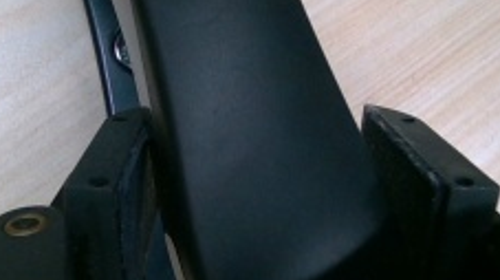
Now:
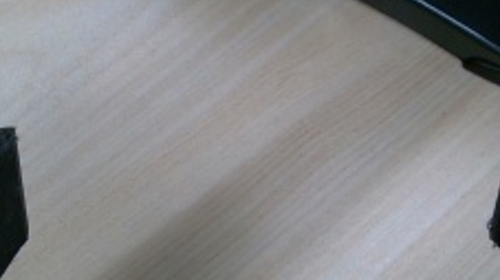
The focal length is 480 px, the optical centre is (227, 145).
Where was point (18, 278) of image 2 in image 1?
out of view
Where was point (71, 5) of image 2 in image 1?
[5, 29]
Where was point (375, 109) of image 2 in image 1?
hidden
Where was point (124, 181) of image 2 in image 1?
hidden
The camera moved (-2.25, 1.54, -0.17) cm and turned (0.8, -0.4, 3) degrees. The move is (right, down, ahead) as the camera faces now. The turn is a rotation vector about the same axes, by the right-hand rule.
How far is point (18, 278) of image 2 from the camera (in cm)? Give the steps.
Same point in image 1: out of view, so can't triangulate
Estimated depth ≈ 14.2 cm
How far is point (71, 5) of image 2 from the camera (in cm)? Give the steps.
Same point in image 1: (5, 29)
Lens distortion: small
Without the rotation = (5, 29) rotated by (-0.8, 0.4, -3) degrees = (4, 48)
Disparity in x = 4 - 71 = -67 px
Pixels from centre = 4 - 227 = -223 px
Depth = (focal length * move right - pixels from centre * move ahead) / disparity = (480 * (-2.25) - (-223) * (-0.17)) / (-67) = (-1080 - 37.91) / (-67) = -1117.91 / (-67) = 16.7 cm
